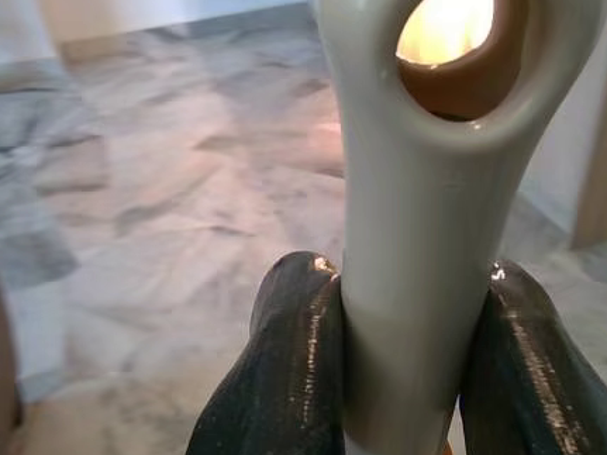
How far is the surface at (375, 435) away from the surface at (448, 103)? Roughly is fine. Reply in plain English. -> Measured in 3D, the distance from the surface at (375, 435) to the surface at (448, 103) is 2 inches.
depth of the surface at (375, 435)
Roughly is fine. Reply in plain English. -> Judging by eye, the surface at (375, 435) is 4 inches from the camera.
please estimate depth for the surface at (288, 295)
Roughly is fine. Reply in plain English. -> Looking through the camera, the surface at (288, 295) is about 3 inches away.
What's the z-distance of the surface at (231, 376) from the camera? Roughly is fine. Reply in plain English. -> From where the picture was taken, the surface at (231, 376) is about 3 inches away.
